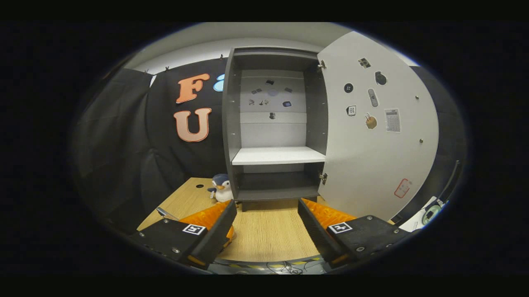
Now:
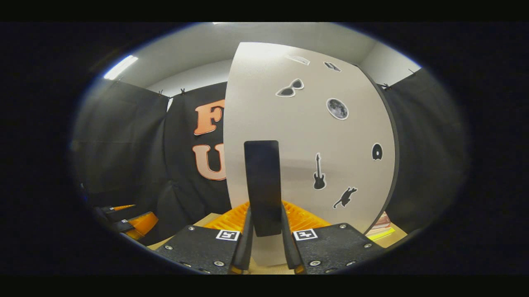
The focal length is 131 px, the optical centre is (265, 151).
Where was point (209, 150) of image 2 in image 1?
[189, 115]
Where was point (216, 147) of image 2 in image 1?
[196, 111]
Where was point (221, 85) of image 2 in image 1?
[204, 62]
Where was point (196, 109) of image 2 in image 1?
[179, 82]
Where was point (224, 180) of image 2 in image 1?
[203, 141]
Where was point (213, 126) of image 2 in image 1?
[194, 95]
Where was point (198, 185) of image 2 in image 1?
[177, 149]
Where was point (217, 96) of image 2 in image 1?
[199, 71]
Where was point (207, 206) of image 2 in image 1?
[186, 171]
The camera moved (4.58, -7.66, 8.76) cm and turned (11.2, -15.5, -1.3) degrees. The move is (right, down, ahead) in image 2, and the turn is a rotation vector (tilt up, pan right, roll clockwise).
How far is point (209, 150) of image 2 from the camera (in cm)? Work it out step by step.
Match in image 1: (189, 115)
Lens distortion: too large to triangulate
Depth by eye ≈ 51.5 cm
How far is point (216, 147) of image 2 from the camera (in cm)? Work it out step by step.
Match in image 1: (196, 111)
Lens distortion: too large to triangulate
Depth by eye ≈ 52.4 cm
